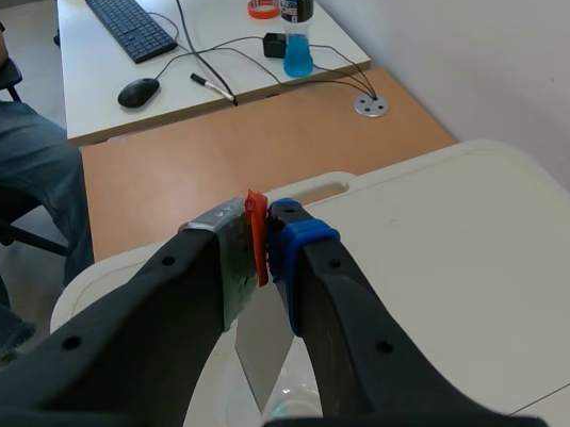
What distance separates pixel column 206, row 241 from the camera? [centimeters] About 9.9 cm.
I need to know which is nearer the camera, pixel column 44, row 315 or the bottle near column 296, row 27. The bottle near column 296, row 27.
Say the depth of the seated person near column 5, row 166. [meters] About 1.107 m.
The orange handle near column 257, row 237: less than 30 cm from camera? Yes.
